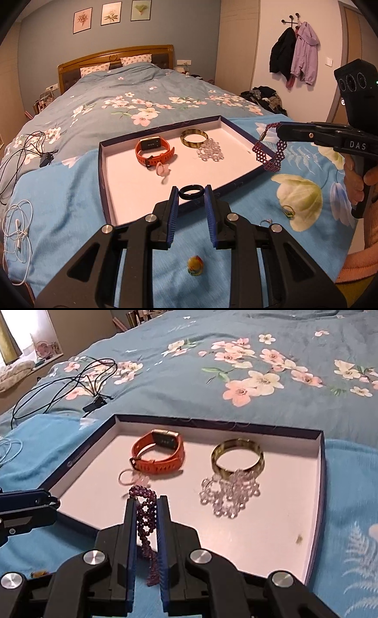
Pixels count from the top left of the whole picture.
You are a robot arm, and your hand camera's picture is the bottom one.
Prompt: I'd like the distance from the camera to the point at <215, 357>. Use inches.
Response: Around 26.2 inches.

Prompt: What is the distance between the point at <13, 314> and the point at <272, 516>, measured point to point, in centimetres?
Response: Around 281.6 centimetres.

